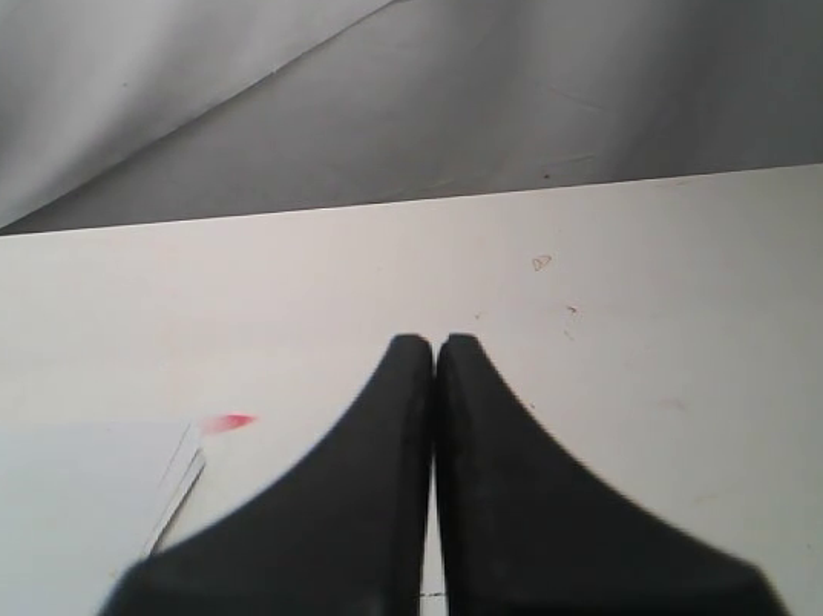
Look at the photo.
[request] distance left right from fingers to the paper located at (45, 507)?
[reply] Left by 19.6 centimetres
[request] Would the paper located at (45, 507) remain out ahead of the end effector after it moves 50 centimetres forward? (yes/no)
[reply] No
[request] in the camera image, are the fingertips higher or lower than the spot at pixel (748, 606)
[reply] Higher
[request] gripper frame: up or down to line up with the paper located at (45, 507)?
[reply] Down
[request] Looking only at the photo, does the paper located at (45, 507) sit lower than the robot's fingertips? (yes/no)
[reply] Yes
